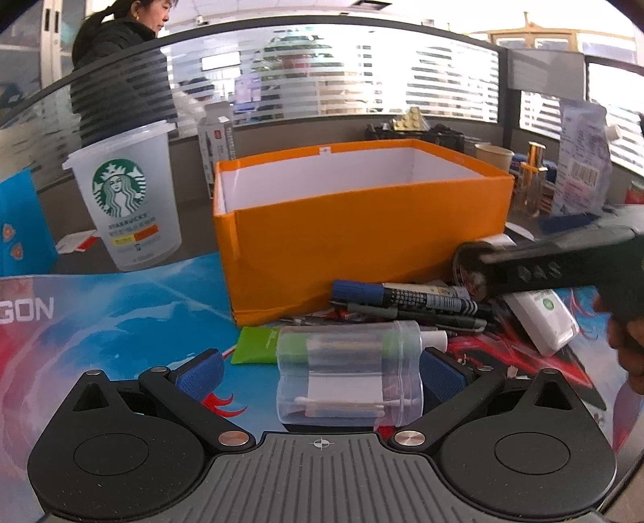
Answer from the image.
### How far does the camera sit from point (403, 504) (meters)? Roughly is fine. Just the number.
0.04

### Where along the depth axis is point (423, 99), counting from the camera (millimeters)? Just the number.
548

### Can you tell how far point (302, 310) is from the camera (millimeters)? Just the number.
251

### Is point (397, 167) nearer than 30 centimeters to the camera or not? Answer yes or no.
no

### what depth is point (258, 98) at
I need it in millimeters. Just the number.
486

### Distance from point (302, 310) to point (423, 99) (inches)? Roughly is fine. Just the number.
22

